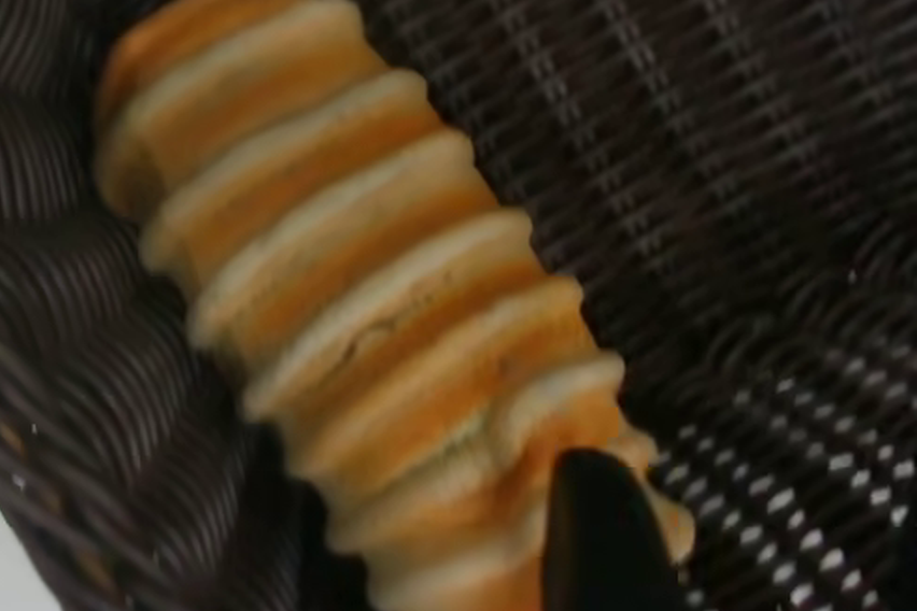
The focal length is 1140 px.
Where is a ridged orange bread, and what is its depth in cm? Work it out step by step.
Location: (380, 305)
Edge pixels: (248, 418), (530, 227)
Size in the image = sqrt((530 - 248)^2 + (418 - 227)^2) = 341 px
True size ≈ 6.4 cm
Depth = focal length * true size / size in the image = 1140 * 6.4 / 341 = 21.4 cm
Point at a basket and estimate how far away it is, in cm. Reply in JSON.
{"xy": [658, 4], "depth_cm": 27.6}
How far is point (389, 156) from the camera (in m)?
0.210
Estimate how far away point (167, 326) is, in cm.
21.5
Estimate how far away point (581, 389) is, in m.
0.198
